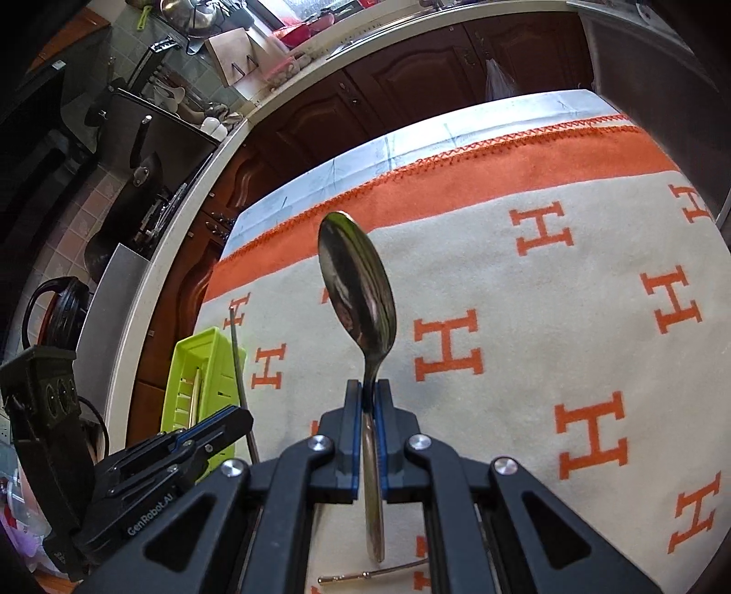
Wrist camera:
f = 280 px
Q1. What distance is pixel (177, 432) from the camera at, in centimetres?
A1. 15.0 cm

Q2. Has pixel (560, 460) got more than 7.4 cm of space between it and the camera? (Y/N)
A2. Y

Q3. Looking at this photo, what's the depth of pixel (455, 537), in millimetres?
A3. 43 mm

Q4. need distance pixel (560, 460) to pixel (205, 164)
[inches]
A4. 36.2 in

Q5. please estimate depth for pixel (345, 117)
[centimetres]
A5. 70.3 cm

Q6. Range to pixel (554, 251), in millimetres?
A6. 163 mm

